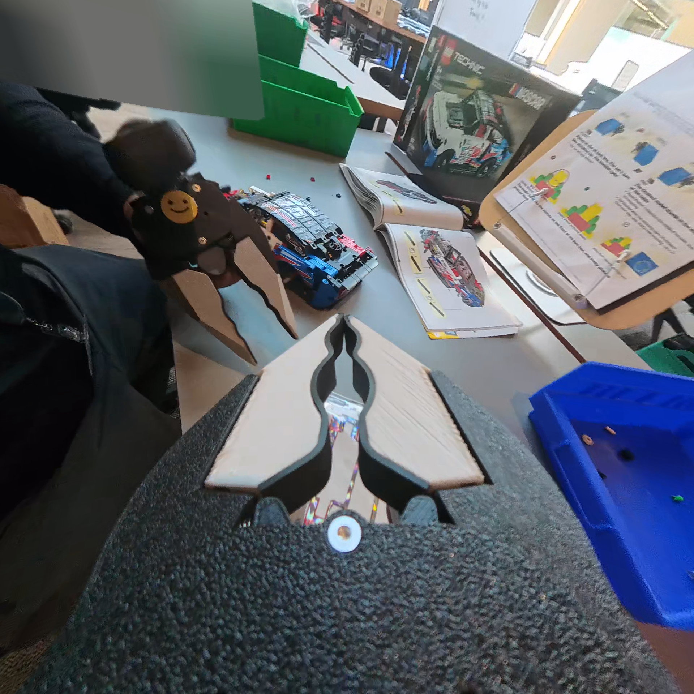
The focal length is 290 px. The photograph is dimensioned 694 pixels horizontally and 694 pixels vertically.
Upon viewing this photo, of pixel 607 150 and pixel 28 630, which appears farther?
pixel 607 150

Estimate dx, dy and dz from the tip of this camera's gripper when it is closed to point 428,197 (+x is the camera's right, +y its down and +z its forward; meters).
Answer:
(0.178, -0.310, 0.480)

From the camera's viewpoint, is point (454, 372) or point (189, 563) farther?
point (454, 372)

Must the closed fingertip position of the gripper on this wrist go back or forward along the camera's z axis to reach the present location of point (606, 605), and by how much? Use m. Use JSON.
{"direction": "back", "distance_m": 0.106}

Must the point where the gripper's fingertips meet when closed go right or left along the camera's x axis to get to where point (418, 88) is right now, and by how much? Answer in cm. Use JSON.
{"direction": "right", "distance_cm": 19.5}

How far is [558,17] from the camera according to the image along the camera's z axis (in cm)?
498.3

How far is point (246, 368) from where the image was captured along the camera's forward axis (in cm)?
30.6

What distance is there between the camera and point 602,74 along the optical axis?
427.7 cm

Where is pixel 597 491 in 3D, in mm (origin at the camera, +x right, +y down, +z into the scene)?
(235, 135, 273)

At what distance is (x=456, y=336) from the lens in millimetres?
434

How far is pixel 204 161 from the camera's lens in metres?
0.532

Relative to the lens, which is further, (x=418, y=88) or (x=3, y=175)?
(x=418, y=88)

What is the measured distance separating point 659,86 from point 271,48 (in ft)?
2.654

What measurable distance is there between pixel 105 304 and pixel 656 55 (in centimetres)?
723.8

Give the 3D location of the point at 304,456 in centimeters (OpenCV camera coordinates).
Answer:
(-1.0, 2.6, 6.9)

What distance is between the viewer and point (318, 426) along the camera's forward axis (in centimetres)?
7.7

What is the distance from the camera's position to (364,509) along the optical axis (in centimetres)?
25.5

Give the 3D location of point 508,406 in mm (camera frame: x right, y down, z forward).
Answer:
(209, 77, 378)

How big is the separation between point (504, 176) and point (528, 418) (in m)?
0.509

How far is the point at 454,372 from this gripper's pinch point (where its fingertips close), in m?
0.280

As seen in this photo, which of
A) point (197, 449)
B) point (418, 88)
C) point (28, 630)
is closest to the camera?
point (197, 449)

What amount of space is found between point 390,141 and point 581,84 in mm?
5603

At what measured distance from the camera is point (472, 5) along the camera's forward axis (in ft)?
8.004

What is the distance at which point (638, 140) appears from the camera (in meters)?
0.448

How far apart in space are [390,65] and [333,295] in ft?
13.579

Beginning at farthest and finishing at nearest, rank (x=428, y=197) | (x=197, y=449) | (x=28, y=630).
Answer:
(x=428, y=197) > (x=28, y=630) > (x=197, y=449)

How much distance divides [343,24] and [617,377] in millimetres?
4848
